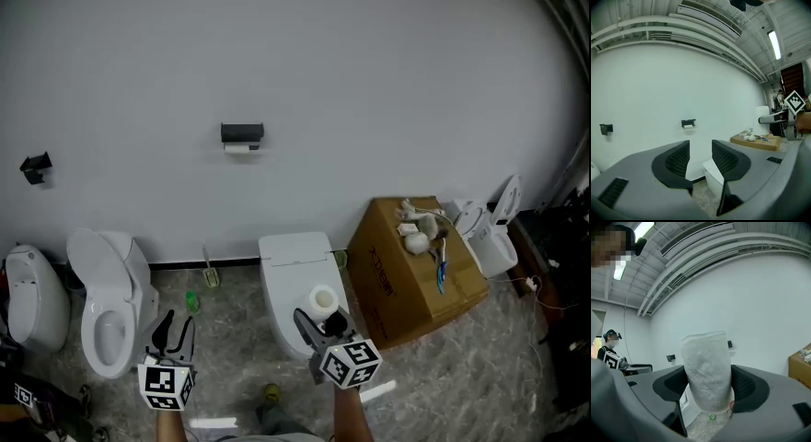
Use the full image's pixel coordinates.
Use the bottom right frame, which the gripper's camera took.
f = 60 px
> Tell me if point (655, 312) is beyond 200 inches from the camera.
No
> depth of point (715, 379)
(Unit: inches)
2.9 inches
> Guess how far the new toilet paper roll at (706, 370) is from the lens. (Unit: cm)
7.7 centimeters
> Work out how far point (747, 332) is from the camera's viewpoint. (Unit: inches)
27.5 inches
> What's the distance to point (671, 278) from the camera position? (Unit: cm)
106.6 centimeters
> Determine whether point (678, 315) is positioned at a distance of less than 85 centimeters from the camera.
No
